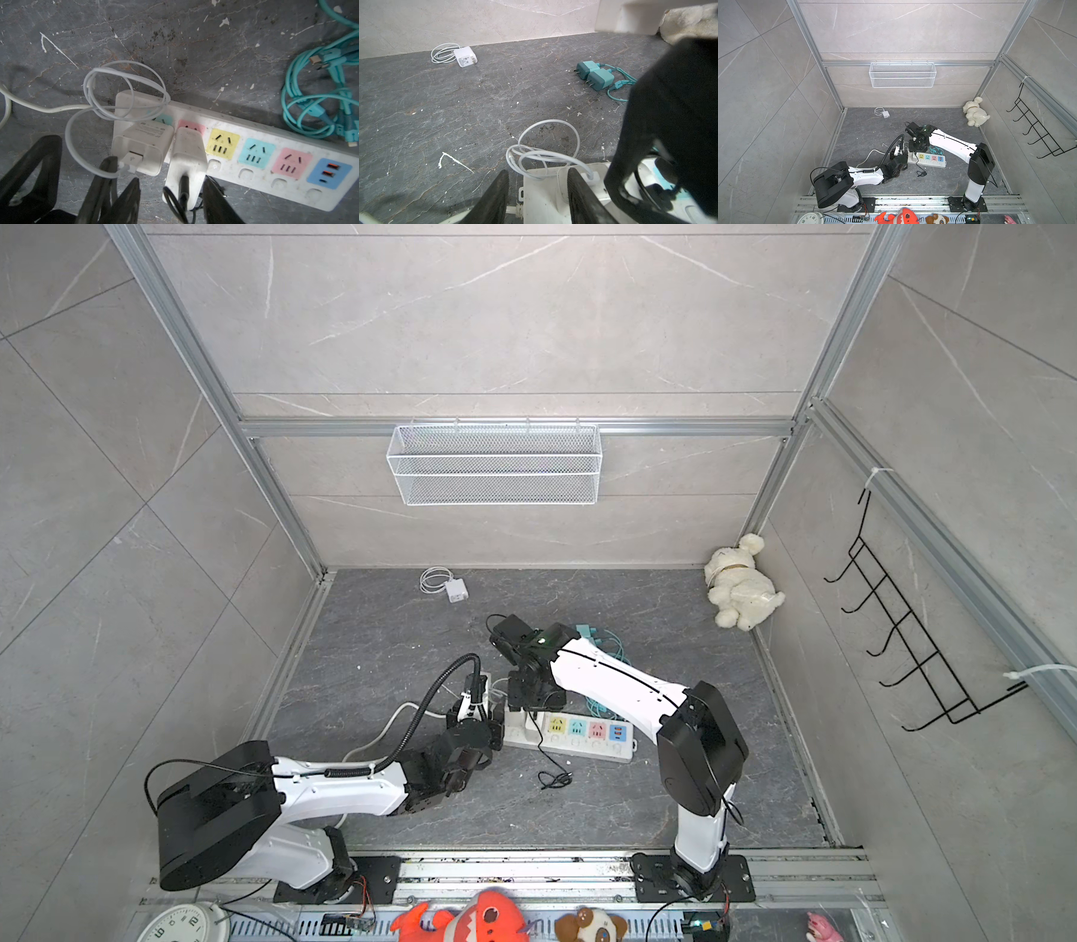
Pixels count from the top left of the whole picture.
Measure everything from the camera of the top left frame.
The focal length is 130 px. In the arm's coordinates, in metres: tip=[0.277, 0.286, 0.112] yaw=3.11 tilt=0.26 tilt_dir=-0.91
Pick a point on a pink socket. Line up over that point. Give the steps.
Pink socket: pixel (191, 125)
Where the gripper would land: (173, 168)
Offset right in the image ≈ 0.014 m
Offset up in the image ≈ 0.017 m
Image right, in the arm's axes = (cos(yaw), sin(yaw)) = (cos(3.11), sin(3.11)) = (-1.000, 0.032)
Image up, in the arm's axes = (-sin(yaw), cos(yaw)) = (-0.032, -1.000)
Move = offset right × image right + offset up × image up = 0.014 × (-1.000, 0.032) + 0.017 × (-0.032, -1.000) = (-0.015, -0.017) m
Goal = tip + move = (0.277, 0.286) + (-0.015, -0.017) = (0.262, 0.269) m
Distance to move = √((-0.015)² + (-0.017)²) = 0.023 m
Lined up before moving (within 0.02 m)? 0.023 ≥ 0.02, so no
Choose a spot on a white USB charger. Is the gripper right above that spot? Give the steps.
White USB charger: pixel (143, 147)
Where the gripper would land: (173, 168)
Offset right in the image ≈ -0.025 m
Offset up in the image ≈ 0.019 m
Image right, in the arm's axes = (cos(yaw), sin(yaw)) = (cos(3.11), sin(3.11)) = (-1.000, 0.032)
Image up, in the arm's axes = (-sin(yaw), cos(yaw)) = (-0.032, -1.000)
Move = offset right × image right + offset up × image up = -0.025 × (-1.000, 0.032) + 0.019 × (-0.032, -1.000) = (0.024, -0.020) m
Goal = tip + move = (0.277, 0.286) + (0.024, -0.020) = (0.301, 0.266) m
Distance to move = √(0.024² + (-0.020)²) = 0.031 m
Lined up (within 0.02 m)? 0.031 ≥ 0.02, so no
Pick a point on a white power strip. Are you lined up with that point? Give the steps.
White power strip: pixel (252, 127)
Where the gripper would land: (173, 168)
Offset right in the image ≈ 0.086 m
Offset up in the image ≈ 0.017 m
Image right, in the arm's axes = (cos(yaw), sin(yaw)) = (cos(3.11), sin(3.11)) = (-1.000, 0.032)
Image up, in the arm's axes = (-sin(yaw), cos(yaw)) = (-0.032, -1.000)
Move = offset right × image right + offset up × image up = 0.086 × (-1.000, 0.032) + 0.017 × (-0.032, -1.000) = (-0.087, -0.014) m
Goal = tip + move = (0.277, 0.286) + (-0.087, -0.014) = (0.190, 0.272) m
Distance to move = √((-0.087)² + (-0.014)²) = 0.088 m
Lined up (within 0.02 m)? 0.088 ≥ 0.02, so no
